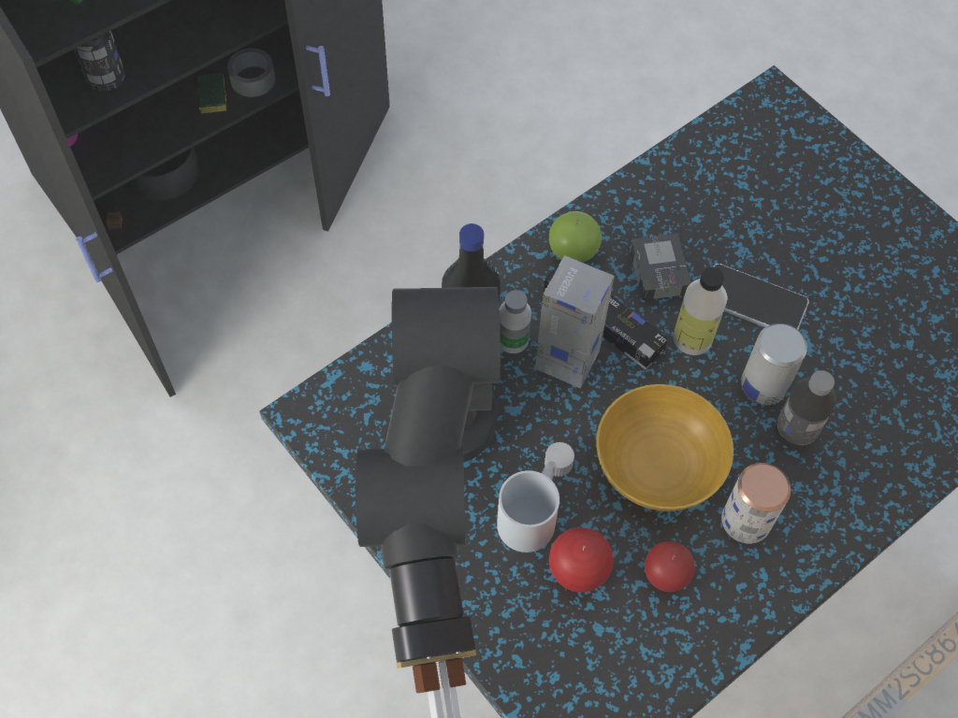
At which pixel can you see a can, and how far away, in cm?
(756, 503), 159.9 cm

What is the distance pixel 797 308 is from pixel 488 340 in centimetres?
69.5

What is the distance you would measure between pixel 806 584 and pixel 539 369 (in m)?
0.463

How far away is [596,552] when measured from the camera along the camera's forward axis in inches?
63.69

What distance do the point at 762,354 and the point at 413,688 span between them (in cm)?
110.1

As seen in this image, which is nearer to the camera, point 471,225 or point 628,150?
point 471,225

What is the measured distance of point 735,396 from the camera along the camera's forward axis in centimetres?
180.7

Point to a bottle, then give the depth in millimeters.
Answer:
(806, 410), 1677 millimeters

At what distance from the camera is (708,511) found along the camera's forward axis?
1.724m

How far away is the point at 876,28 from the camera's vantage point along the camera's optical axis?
326.4 cm

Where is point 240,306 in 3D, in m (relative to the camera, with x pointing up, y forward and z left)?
(0.117, 2.852, 0.526)

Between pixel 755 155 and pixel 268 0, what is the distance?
120.2 cm

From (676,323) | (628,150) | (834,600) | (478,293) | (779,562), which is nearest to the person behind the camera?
(478,293)

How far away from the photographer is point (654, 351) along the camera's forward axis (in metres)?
1.797

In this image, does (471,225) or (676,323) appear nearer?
(471,225)

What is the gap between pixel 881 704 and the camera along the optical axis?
3.495 feet

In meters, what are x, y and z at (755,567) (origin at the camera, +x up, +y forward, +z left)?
(-0.273, 1.688, -0.361)

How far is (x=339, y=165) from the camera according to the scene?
2.870m

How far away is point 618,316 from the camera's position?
1.823 m
